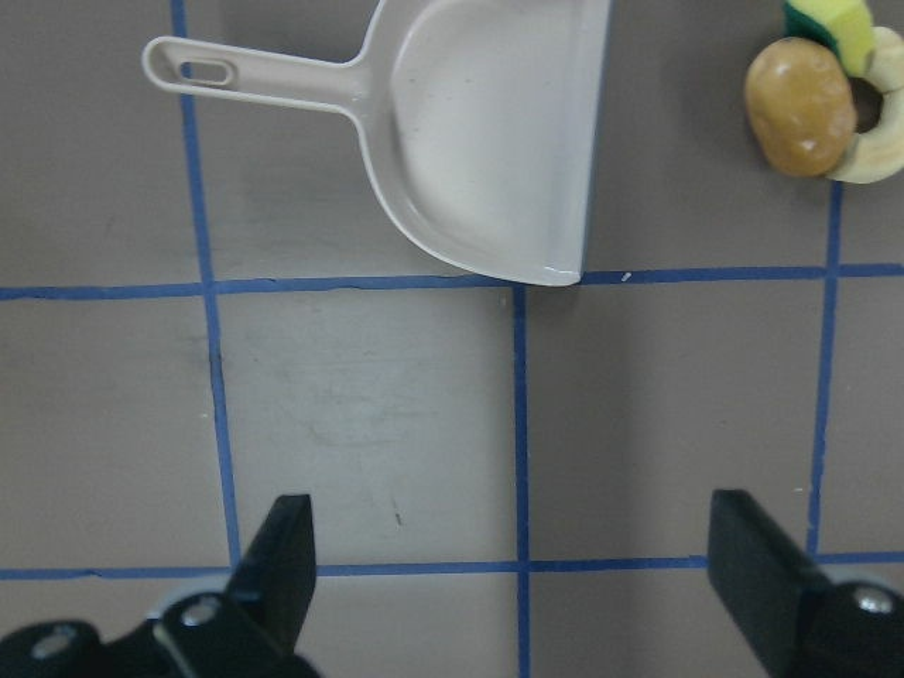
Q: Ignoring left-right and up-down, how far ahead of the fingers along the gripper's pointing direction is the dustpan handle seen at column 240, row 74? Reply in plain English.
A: The remaining forward travel before the fingers are even with the dustpan handle seen at column 240, row 74 is 10.9 in.
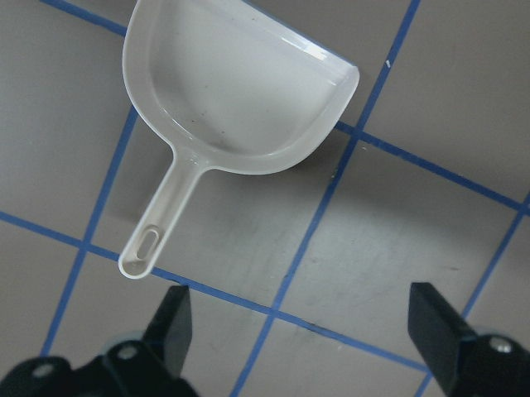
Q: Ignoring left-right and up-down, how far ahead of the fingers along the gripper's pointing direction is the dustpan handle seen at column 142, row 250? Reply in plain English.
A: The remaining forward travel before the fingers are even with the dustpan handle seen at column 142, row 250 is 8.4 in.
